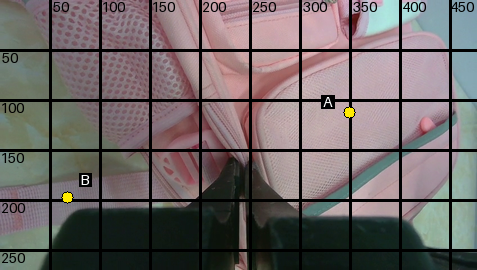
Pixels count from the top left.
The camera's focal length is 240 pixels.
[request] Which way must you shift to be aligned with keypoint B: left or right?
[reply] left
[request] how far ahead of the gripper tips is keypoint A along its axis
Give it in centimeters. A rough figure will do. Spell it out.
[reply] four centimetres
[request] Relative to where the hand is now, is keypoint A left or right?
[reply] right
